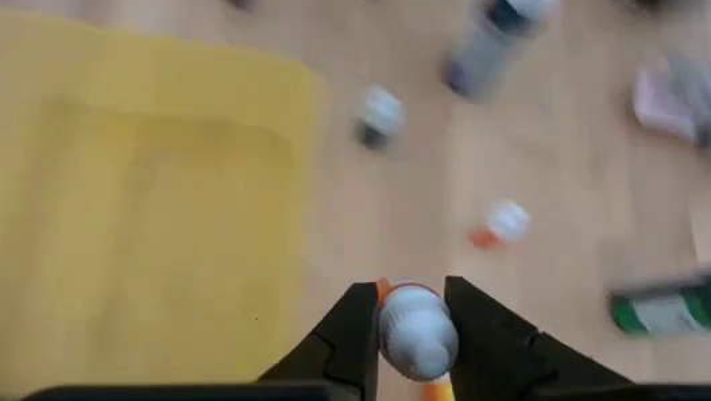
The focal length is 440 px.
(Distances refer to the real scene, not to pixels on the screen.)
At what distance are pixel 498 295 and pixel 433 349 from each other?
0.20 metres

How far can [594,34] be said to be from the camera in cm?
35.2

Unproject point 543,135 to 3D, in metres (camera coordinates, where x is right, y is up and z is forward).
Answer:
(0.136, 0.047, 0.313)

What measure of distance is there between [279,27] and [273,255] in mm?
159

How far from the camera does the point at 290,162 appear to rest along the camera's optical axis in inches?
10.77

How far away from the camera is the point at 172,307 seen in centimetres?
23.4

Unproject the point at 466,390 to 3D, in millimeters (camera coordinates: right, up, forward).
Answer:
(21, -36, 80)

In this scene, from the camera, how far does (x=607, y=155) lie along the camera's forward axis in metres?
0.32

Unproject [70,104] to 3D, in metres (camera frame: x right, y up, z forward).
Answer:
(-0.168, 0.056, 0.262)

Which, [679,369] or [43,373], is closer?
[43,373]

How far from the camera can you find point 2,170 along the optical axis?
9.59 inches

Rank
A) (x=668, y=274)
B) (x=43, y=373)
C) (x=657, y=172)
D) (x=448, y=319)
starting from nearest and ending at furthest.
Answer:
1. (x=448, y=319)
2. (x=43, y=373)
3. (x=668, y=274)
4. (x=657, y=172)

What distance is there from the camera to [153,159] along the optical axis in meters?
0.26

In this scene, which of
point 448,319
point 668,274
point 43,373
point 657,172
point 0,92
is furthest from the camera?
point 657,172

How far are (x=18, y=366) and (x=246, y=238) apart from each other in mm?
126

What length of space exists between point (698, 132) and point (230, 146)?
1.126ft

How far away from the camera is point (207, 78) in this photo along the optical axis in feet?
0.93

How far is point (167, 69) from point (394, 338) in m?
0.26

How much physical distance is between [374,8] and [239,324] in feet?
0.78

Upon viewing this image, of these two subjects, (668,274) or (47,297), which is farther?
(668,274)

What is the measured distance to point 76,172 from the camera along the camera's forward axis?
0.25 m

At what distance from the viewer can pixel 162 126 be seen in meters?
0.27
